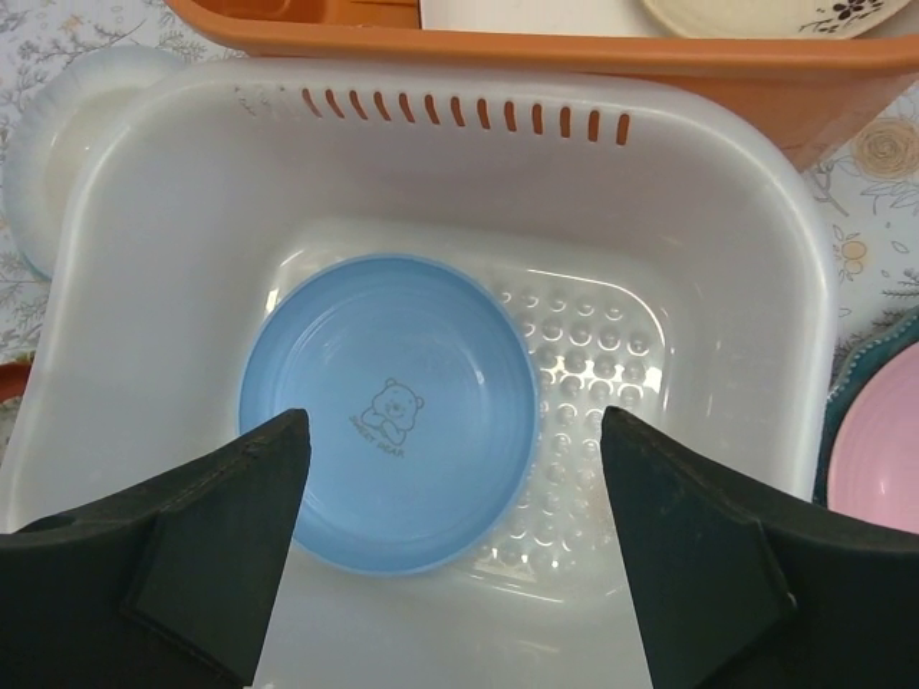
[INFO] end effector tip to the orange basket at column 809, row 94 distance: 19 cm
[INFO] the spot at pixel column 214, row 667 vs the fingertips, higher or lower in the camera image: lower
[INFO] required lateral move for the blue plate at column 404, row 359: left
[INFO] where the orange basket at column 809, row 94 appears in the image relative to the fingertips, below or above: above
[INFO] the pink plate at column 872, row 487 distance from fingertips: 26 cm
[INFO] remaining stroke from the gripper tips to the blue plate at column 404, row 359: 15 cm
